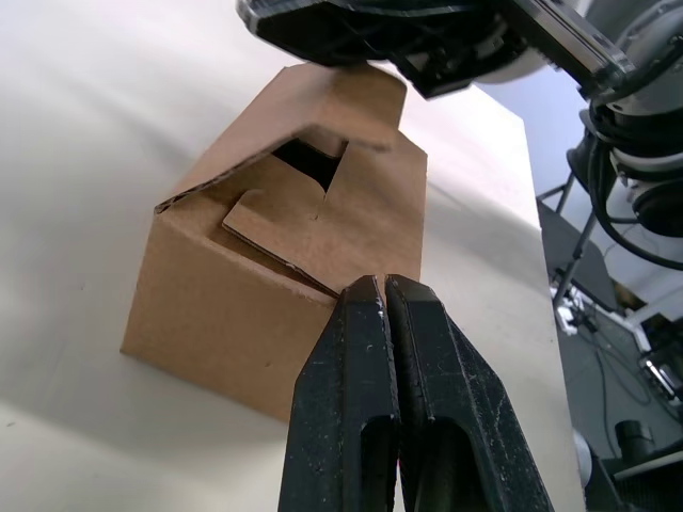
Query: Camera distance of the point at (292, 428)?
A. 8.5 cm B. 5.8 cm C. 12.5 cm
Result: B
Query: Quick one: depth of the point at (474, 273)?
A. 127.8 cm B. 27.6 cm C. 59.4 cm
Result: B
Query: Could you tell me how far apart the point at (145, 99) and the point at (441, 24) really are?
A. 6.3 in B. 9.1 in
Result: A
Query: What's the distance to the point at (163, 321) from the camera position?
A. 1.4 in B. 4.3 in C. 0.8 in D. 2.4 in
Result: B
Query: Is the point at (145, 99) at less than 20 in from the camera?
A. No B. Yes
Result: B
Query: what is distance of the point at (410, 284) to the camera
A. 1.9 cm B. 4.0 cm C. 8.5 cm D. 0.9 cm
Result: C
